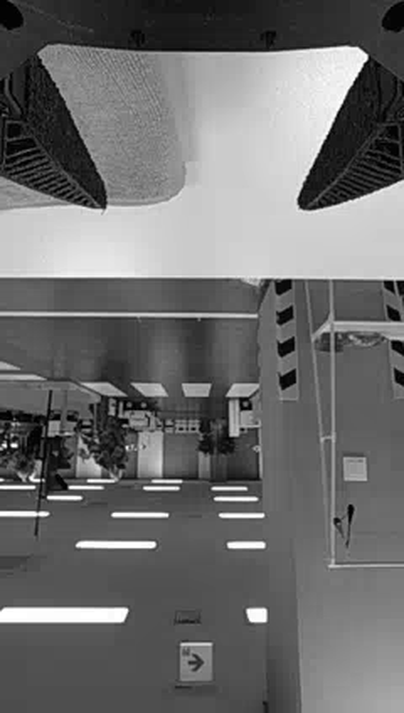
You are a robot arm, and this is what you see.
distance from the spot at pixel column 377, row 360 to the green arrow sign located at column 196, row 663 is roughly 2.4 metres
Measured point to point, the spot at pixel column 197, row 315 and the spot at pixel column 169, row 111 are 2.9 metres apart.
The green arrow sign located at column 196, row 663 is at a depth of 2.5 metres.
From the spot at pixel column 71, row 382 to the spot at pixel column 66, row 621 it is 3.8 metres.
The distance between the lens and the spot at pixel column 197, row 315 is 3.2 metres.
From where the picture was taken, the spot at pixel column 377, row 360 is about 2.1 metres away.
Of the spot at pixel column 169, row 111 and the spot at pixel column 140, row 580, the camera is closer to the spot at pixel column 169, row 111.
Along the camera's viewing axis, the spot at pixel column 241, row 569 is 4.9 metres out.
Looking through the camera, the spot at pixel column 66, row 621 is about 3.4 metres away.
